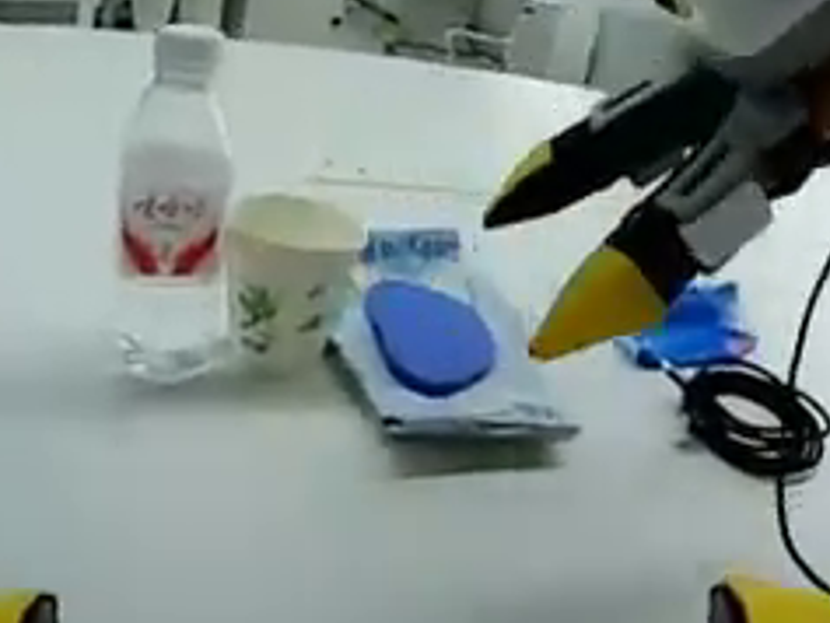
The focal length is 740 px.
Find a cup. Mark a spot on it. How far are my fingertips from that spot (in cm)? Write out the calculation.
Where the fingertips would meet: at (369, 557), depth ≈ 12.4 cm
Cup: at (295, 246), depth ≈ 35.4 cm
Ahead = object depth - fingertip depth = 35.4 - 12.4 = 23.0 cm
Right of the fingertips ≈ -4.0 cm
Down from the fingertips ≈ -6.3 cm
Distance = √(ahead² + right² + down²) = √(23.0² + (-4.0)² + (-6.3)²) = 24.2 cm
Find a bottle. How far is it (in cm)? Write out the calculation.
Pixel: (176, 173)
Opposite edges: (119, 200), (224, 204)
Size in the image = √((224 - 119)² + (204 - 200)²) = 105 px
Physical size ≈ 4.9 cm
Depth = focal length × physical size / size in the image = 740 × 4.9 / 105 = 34.5 cm
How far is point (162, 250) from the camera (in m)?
0.33
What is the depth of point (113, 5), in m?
2.76
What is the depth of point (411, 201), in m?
0.67
